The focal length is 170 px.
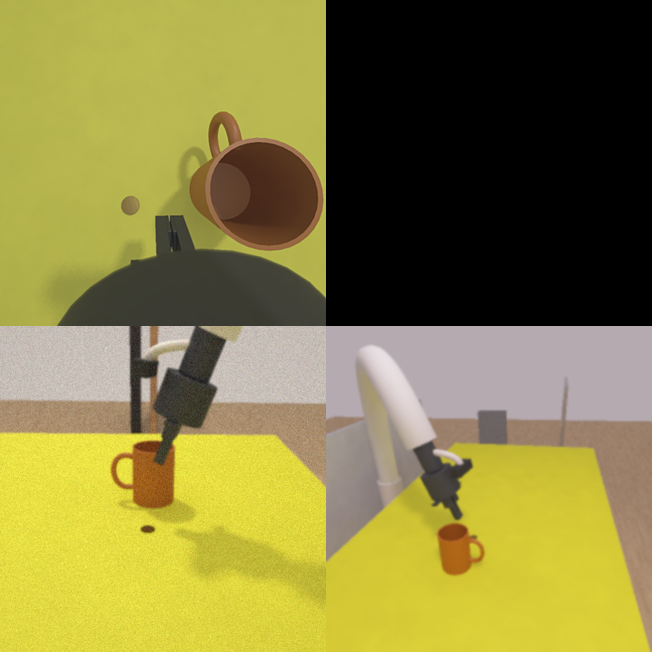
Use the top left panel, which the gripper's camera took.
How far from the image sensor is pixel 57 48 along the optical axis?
9.79 inches

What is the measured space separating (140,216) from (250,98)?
20.1cm

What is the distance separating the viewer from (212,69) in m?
0.234

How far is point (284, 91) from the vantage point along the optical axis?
0.740 feet

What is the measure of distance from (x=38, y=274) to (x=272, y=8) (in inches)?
18.05

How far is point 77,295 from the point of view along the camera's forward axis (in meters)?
0.198

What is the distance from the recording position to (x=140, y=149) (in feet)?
0.726

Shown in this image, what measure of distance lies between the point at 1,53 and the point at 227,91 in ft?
1.110

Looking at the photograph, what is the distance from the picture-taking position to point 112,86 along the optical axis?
236mm

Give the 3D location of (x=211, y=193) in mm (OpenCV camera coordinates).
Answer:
(55, 36, 206)

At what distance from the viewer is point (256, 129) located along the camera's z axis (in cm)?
22.0

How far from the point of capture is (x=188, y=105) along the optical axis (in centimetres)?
22.8

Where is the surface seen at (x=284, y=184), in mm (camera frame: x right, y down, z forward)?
(96, 17, 145)

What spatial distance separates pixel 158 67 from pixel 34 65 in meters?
0.185

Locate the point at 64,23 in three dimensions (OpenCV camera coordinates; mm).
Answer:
(-150, -211, 255)

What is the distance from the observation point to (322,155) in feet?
0.697
